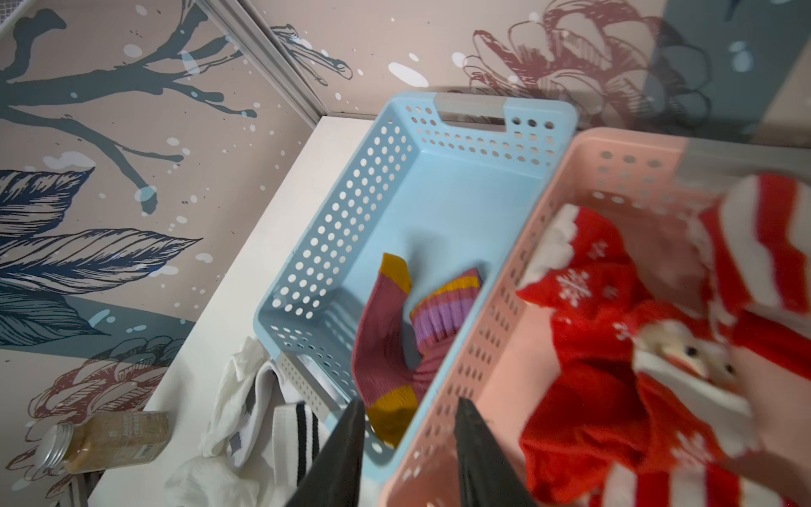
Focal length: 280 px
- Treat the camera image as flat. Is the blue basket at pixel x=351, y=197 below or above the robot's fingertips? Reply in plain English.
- The blue basket at pixel x=351, y=197 appears above the robot's fingertips in the camera image.
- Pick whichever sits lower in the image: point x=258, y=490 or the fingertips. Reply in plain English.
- Point x=258, y=490 is lower in the image.
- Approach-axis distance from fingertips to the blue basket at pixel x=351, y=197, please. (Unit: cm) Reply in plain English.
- The fingertips would draw level with the blue basket at pixel x=351, y=197 after a forward move of 26.8 centimeters.
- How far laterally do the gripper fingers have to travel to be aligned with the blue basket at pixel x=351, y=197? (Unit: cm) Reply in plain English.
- The left-right offset of the blue basket at pixel x=351, y=197 with respect to the end effector is 6.9 centimeters left.
